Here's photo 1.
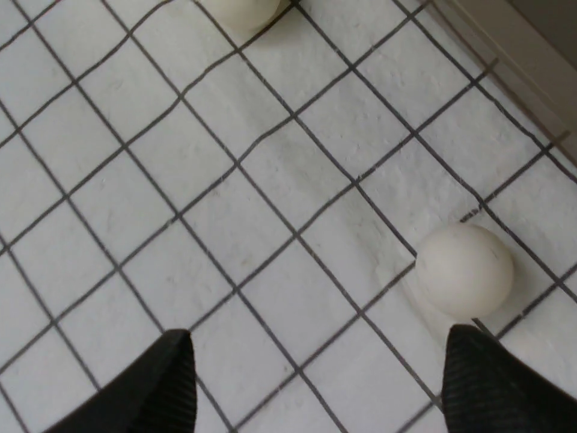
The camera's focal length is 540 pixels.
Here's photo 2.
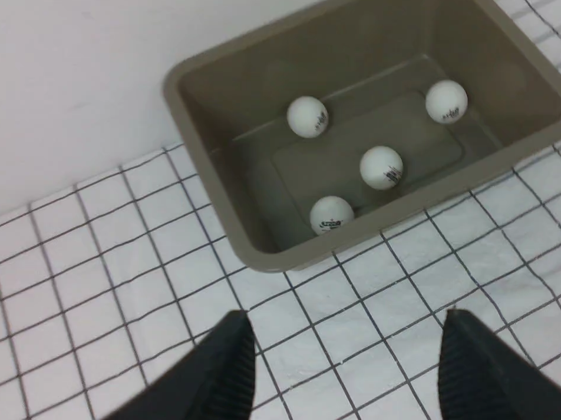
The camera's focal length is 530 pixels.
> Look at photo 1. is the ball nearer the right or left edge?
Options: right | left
right
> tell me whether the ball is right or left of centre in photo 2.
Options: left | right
right
